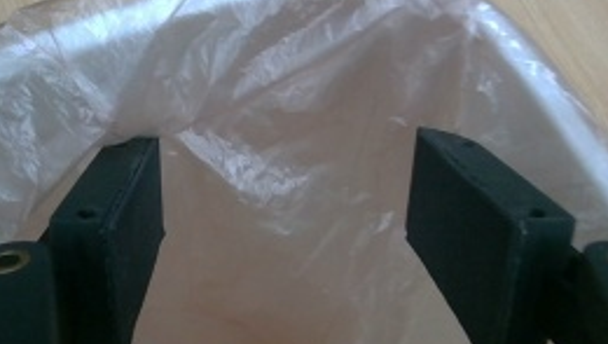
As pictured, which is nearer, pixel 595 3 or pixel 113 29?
pixel 113 29

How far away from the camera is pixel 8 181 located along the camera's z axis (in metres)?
0.086

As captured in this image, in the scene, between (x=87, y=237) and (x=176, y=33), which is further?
(x=176, y=33)

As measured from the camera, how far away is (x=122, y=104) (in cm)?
8.9

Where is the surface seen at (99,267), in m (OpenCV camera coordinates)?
(-0.028, 0.013, 0.069)

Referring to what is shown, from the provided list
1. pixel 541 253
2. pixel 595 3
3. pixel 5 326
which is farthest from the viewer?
pixel 595 3

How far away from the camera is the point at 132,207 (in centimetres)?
7.7

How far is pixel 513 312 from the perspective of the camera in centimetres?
7.8

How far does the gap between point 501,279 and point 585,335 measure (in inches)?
0.46

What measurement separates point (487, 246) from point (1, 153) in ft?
0.270

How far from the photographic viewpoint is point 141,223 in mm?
83

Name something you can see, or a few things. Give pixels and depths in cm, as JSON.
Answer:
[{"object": "thin bag", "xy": [239, 64], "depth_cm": 9.5}]

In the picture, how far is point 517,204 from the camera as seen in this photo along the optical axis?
0.256ft

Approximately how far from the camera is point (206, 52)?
3.59 inches

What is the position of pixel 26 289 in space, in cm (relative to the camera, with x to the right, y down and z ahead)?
(-3.4, 1.4, 5.9)

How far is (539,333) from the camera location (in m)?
0.079
